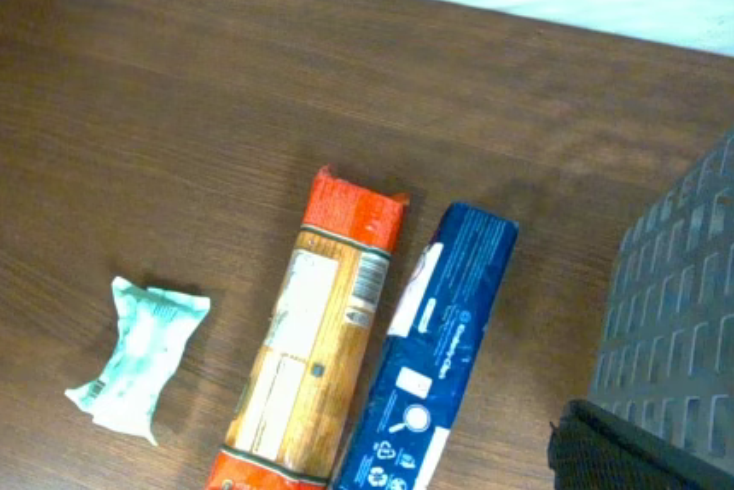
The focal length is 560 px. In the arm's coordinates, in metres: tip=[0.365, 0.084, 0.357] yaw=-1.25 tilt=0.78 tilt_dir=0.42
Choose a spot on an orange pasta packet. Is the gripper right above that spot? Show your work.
Orange pasta packet: at (321, 349)
Going straight down, the gripper lands at: (330, 422)
Error right in the image ≈ -0.006 m
Error up in the image ≈ 0.055 m
Image right, in the arm's axes = (cos(yaw), sin(yaw)) = (cos(-1.25), sin(-1.25)) = (0.315, -0.949)
Image up, in the arm's axes = (-sin(yaw), cos(yaw)) = (0.949, 0.315)
Move = error right × image right + error up × image up = -0.006 × (0.315, -0.949) + 0.055 × (0.949, 0.315) = (0.050, 0.023) m
Goal = tip + move = (0.365, 0.084) + (0.050, 0.023) = (0.415, 0.107) m
Distance to move = √(0.050² + 0.023²) = 0.055 m
Lined up (within 0.02 m)? 0.055 ≥ 0.02, so no
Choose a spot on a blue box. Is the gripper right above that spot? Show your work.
Blue box: at (432, 376)
Going straight down, the gripper lands at: (330, 422)
Error right in the image ≈ 0.071 m
Error up in the image ≈ 0.031 m
Image right, in the arm's axes = (cos(yaw), sin(yaw)) = (cos(-1.25), sin(-1.25)) = (0.315, -0.949)
Image up, in the arm's axes = (-sin(yaw), cos(yaw)) = (0.949, 0.315)
Move = error right × image right + error up × image up = 0.071 × (0.315, -0.949) + 0.031 × (0.949, 0.315) = (0.052, -0.058) m
Goal = tip + move = (0.365, 0.084) + (0.052, -0.058) = (0.417, 0.026) m
Distance to move = √(0.052² + (-0.058)²) = 0.078 m
Lined up (within 0.02 m)? 0.078 ≥ 0.02, so no
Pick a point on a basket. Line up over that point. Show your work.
Basket: at (705, 289)
Going straight down, the gripper lands at: (330, 422)
Error right in the image ≈ 0.183 m
Error up in the image ≈ 0.062 m
Image right, in the arm's axes = (cos(yaw), sin(yaw)) = (cos(-1.25), sin(-1.25)) = (0.315, -0.949)
Image up, in the arm's axes = (-sin(yaw), cos(yaw)) = (0.949, 0.315)
Move = error right × image right + error up × image up = 0.183 × (0.315, -0.949) + 0.062 × (0.949, 0.315) = (0.116, -0.154) m
Goal = tip + move = (0.365, 0.084) + (0.116, -0.154) = (0.481, -0.070) m
Distance to move = √(0.116² + (-0.154)²) = 0.193 m
Lined up already (within 0.02 m)? 0.193 ≥ 0.02, so no
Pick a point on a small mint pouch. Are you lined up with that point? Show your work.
Small mint pouch: at (142, 359)
Going straight down, the gripper lands at: (330, 422)
Error right in the image ≈ -0.148 m
Error up in the image ≈ 0.047 m
Image right, in the arm's axes = (cos(yaw), sin(yaw)) = (cos(-1.25), sin(-1.25)) = (0.315, -0.949)
Image up, in the arm's axes = (-sin(yaw), cos(yaw)) = (0.949, 0.315)
Move = error right × image right + error up × image up = -0.148 × (0.315, -0.949) + 0.047 × (0.949, 0.315) = (-0.002, 0.155) m
Goal = tip + move = (0.365, 0.084) + (-0.002, 0.155) = (0.363, 0.239) m
Distance to move = √((-0.002)² + 0.155²) = 0.155 m
Lined up (within 0.02 m)? 0.155 ≥ 0.02, so no
